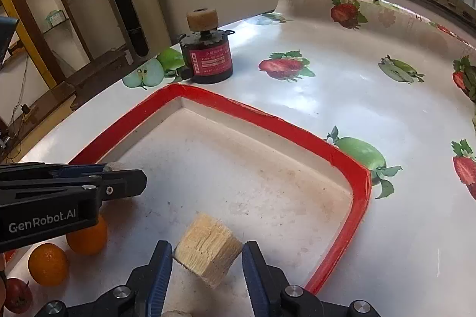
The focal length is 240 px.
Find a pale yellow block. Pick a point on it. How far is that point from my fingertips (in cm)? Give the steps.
Where the fingertips would meet: at (207, 251), depth ≈ 12.9 cm
Pale yellow block: at (208, 249), depth ≈ 12.1 cm
Ahead = object depth − fingertip depth = 12.1 − 12.9 = -0.8 cm
Right of the fingertips ≈ 0.0 cm
Down from the fingertips ≈ -0.4 cm
Total distance = √(ahead² + right² + down²) = √((-0.8)² + 0.0² + (-0.4)²) = 0.9 cm
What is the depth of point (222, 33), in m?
0.232
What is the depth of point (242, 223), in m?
0.156
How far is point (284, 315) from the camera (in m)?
0.069
